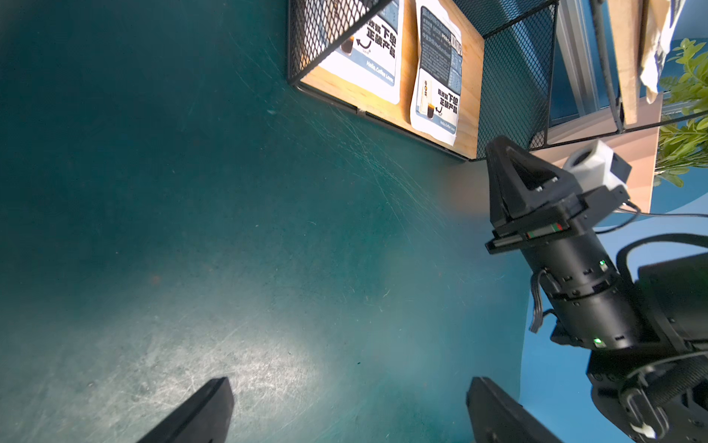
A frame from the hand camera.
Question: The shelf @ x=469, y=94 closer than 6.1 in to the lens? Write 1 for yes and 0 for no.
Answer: 0

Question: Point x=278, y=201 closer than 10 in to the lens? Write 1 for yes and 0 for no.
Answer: 1

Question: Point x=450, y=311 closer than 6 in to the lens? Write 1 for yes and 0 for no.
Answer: 0

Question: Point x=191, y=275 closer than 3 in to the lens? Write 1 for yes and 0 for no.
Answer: 0

